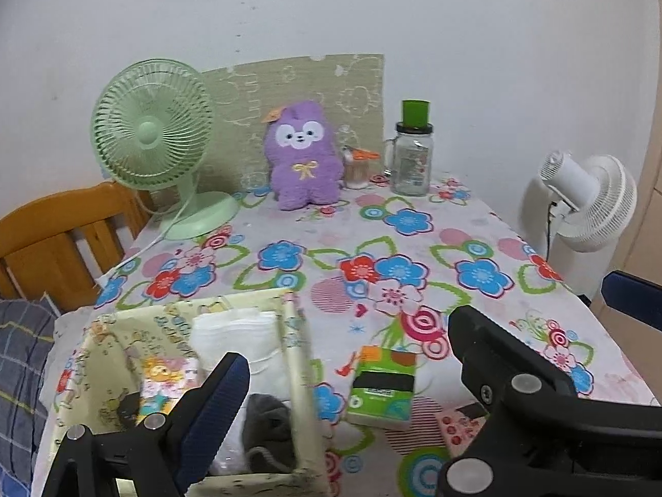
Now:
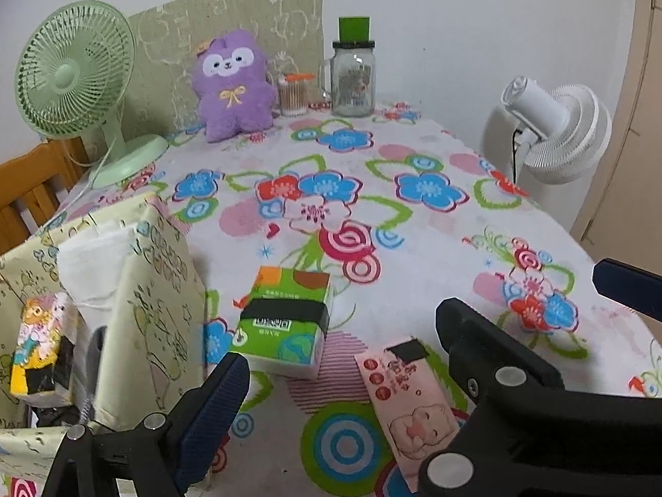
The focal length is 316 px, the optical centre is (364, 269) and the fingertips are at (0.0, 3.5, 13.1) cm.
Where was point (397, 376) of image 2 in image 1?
[465, 429]
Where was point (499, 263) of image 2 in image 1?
[536, 342]
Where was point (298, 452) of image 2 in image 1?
[395, 482]
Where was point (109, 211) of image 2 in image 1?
[243, 297]
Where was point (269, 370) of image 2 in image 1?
[373, 425]
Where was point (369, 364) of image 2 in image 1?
[446, 420]
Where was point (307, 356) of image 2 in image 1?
[407, 415]
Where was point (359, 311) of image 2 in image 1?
[436, 380]
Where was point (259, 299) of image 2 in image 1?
[367, 372]
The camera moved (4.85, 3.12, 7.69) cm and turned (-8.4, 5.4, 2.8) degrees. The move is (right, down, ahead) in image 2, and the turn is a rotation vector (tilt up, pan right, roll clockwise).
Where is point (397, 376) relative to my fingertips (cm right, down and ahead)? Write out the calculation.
In image 1: (465, 429)
Lens distortion: too large to triangulate
Depth ≈ 17.8 cm
Right of the camera ≈ 1.9 cm
Down from the camera ≈ 6.3 cm
From the fingertips = (right, down, depth) − fingertips = (1.9, 6.3, 17.8) − (0.0, 3.5, 13.1) = (1.9, 2.8, 4.7) cm
Between the fingers? no
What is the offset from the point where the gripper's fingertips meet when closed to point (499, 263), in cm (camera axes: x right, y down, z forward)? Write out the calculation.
In image 1: (536, 342)
Lens distortion: too large to triangulate
Depth ≈ 25.9 cm
Right of the camera ≈ 11.8 cm
Down from the camera ≈ -0.6 cm
From the fingertips = (right, down, depth) − fingertips = (11.8, -0.6, 25.9) − (0.0, 3.5, 13.1) = (11.8, -4.1, 12.8) cm
Between the fingers? no
